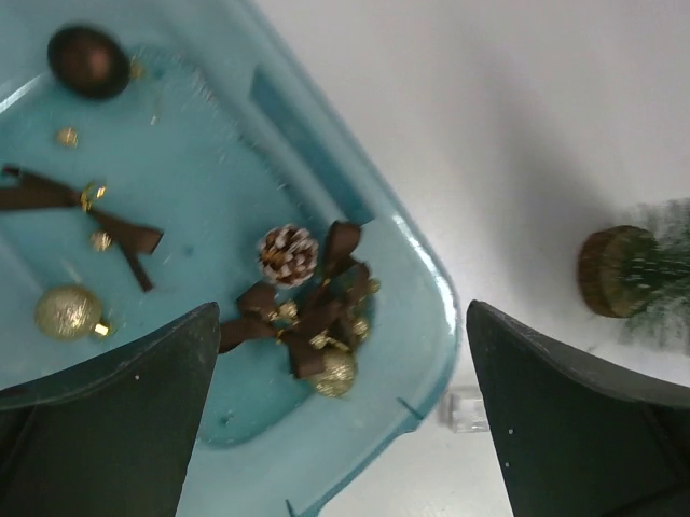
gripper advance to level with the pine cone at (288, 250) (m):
0.123
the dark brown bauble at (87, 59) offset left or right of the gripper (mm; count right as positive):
-167
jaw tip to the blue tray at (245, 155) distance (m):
0.215
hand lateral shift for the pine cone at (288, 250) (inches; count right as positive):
-1.7
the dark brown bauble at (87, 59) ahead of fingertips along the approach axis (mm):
193
